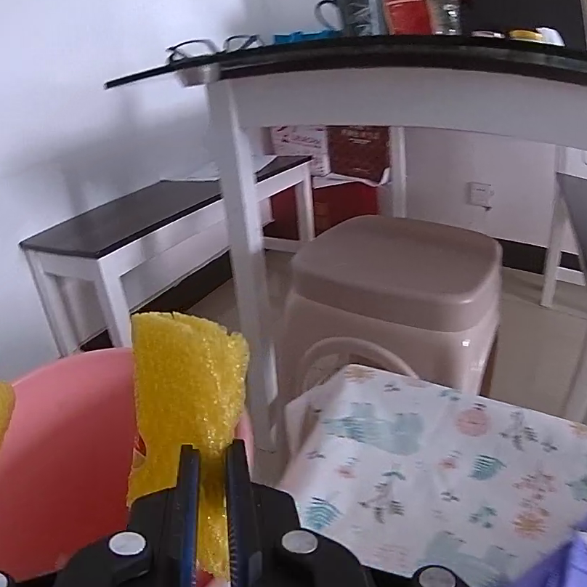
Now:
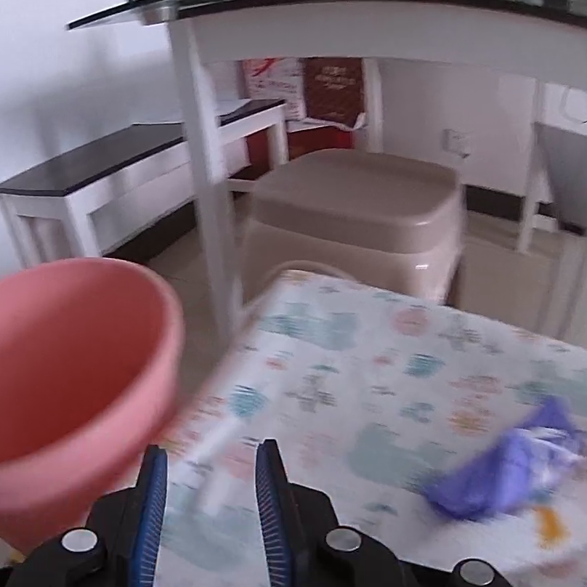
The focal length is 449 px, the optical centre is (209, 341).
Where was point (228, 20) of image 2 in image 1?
[269, 83]
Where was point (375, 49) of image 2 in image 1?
[415, 116]
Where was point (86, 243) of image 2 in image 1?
[116, 305]
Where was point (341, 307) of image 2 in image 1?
[404, 407]
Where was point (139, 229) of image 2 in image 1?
[167, 286]
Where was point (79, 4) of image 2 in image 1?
[107, 56]
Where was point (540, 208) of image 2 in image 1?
[564, 259]
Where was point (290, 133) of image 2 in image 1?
[315, 189]
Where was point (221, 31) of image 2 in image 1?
[262, 95]
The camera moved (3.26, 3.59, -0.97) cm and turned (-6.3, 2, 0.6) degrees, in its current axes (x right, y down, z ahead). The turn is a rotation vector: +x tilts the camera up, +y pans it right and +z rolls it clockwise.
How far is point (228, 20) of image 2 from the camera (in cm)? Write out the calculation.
Same point in image 1: (269, 83)
Lens distortion: too large to triangulate
Depth ~ 49.3 cm
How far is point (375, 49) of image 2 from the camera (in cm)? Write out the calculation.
Same point in image 1: (415, 116)
Lens distortion: too large to triangulate
Depth ~ 42.3 cm
